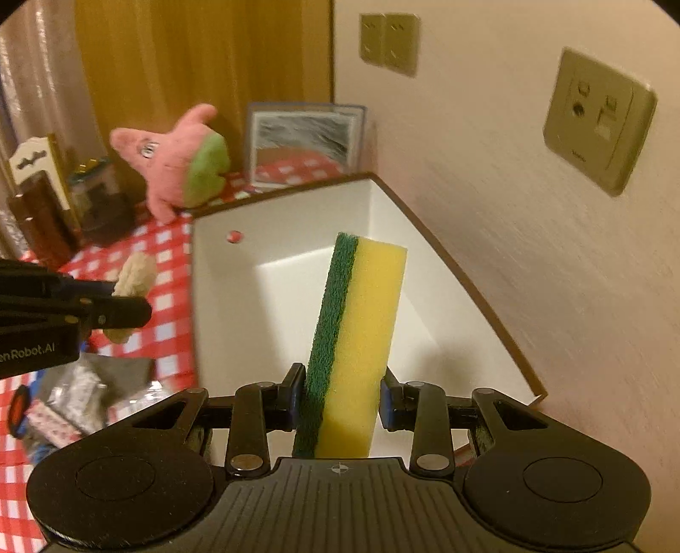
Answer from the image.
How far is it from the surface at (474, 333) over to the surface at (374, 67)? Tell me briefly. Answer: Around 42.7 centimeters, point to point.
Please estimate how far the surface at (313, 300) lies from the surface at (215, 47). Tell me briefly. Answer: approx 51.3 centimeters
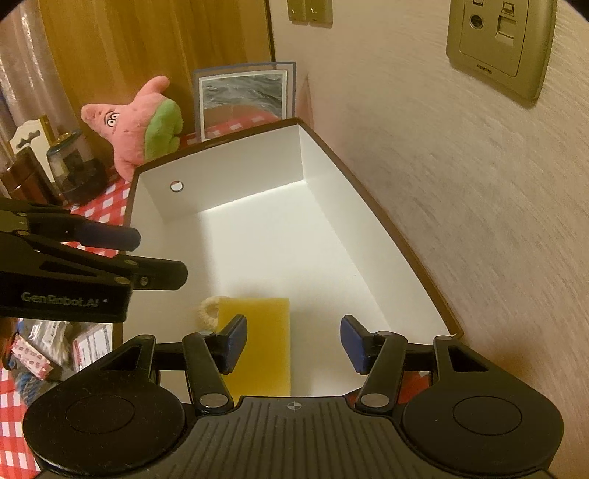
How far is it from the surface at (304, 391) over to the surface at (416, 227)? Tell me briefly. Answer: Around 21.4 centimeters, point to point.
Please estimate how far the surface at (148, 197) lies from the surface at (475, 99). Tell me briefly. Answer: approx 40.4 centimeters
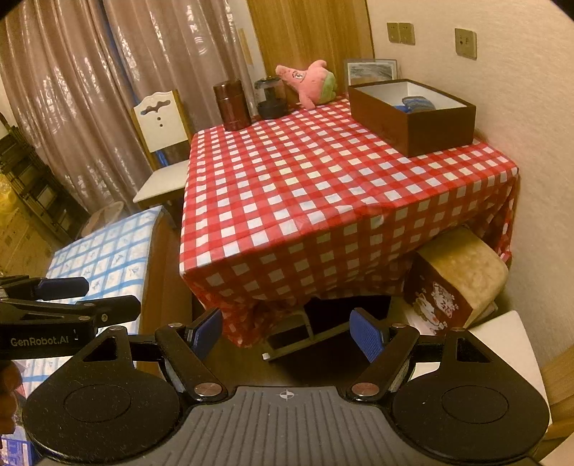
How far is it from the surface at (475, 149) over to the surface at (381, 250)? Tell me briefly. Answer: Around 40.6 centimeters, point to point.
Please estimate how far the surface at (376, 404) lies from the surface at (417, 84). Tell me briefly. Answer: approx 96.8 centimeters
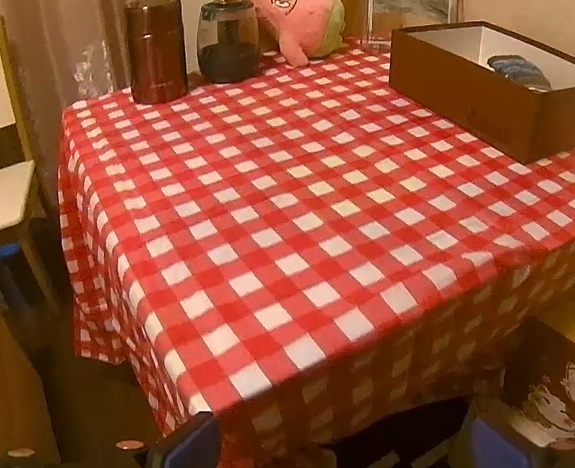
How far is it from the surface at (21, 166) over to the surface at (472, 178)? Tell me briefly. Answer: Around 142.3 centimeters, point to point.
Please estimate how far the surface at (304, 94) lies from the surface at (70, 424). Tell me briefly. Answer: approx 103.7 centimeters
